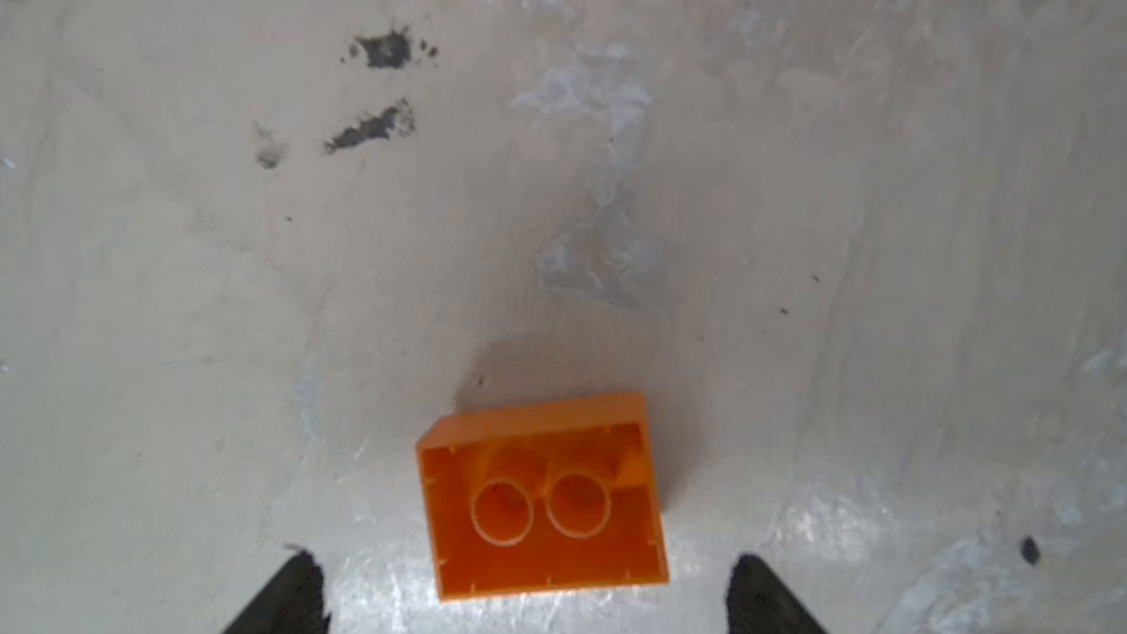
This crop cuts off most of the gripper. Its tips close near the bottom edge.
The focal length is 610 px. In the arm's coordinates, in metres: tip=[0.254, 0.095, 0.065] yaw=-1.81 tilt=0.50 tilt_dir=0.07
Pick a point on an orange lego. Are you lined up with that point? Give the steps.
Orange lego: pixel (538, 478)
Going straight down, the gripper lands at: (553, 525)
Offset right in the picture: about -0.004 m
Offset up in the picture: about 0.008 m
Picture right, in the arm's axes = (cos(yaw), sin(yaw)) = (cos(-1.81), sin(-1.81)) = (-0.237, -0.972)
Picture up, in the arm's axes = (-sin(yaw), cos(yaw)) = (0.972, -0.237)
Move = offset right * picture right + offset up * picture up = -0.004 * (-0.237, -0.972) + 0.008 * (0.972, -0.237) = (0.009, 0.002) m
New position = tip + move = (0.254, 0.095) + (0.009, 0.002) = (0.263, 0.097) m
Distance to move = sqrt(0.009^2 + 0.002^2) = 0.009 m
Lined up (within 0.02 m)? 0.009 < 0.02, so yes
